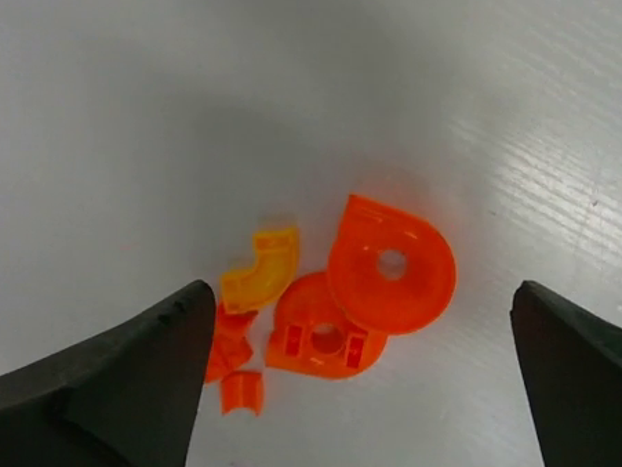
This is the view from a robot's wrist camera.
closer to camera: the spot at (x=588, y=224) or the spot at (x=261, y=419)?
The spot at (x=588, y=224)

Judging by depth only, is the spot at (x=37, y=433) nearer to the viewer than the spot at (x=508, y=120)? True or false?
True

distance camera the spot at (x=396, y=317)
Approximately 205 millimeters

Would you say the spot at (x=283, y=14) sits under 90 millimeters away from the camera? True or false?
False

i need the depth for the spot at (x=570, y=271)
Approximately 203 millimeters

